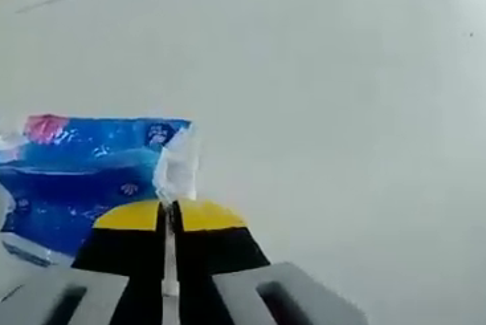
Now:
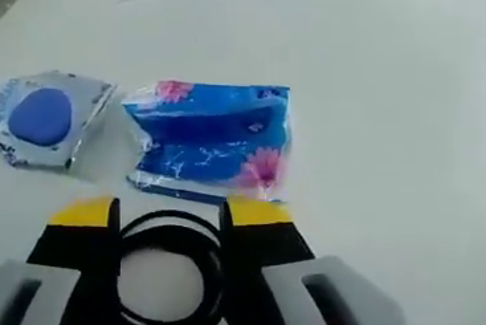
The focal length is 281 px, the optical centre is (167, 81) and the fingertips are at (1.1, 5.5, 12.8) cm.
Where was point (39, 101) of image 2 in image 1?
out of view
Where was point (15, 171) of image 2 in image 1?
out of view
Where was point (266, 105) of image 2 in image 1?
[134, 163]
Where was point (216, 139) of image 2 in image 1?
[85, 201]
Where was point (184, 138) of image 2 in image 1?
[48, 196]
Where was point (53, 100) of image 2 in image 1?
out of view
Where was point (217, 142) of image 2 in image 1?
[87, 204]
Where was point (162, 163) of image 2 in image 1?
[29, 225]
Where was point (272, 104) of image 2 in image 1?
[139, 162]
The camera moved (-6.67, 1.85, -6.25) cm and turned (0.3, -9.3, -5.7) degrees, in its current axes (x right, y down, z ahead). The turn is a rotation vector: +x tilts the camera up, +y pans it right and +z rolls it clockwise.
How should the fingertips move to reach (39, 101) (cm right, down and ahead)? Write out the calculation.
In image 1: out of view, so can't triangulate
Depth by eye ≈ 32.9 cm
Right of the camera ≈ -16.3 cm
Down from the camera ≈ 2.6 cm
From the fingertips = (right, down, depth) - fingertips = (-16.3, 2.6, 32.9) - (1.1, 5.5, 12.8) = (-17.4, -2.9, 20.1) cm
Between the fingers? no
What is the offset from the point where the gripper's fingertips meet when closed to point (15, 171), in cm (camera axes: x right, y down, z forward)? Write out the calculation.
In image 1: out of view, so can't triangulate
Depth by eye ≈ 28.3 cm
Right of the camera ≈ -17.9 cm
Down from the camera ≈ 10.7 cm
From the fingertips = (right, down, depth) - fingertips = (-17.9, 10.7, 28.3) - (1.1, 5.5, 12.8) = (-19.0, 5.2, 15.5) cm
Between the fingers? no
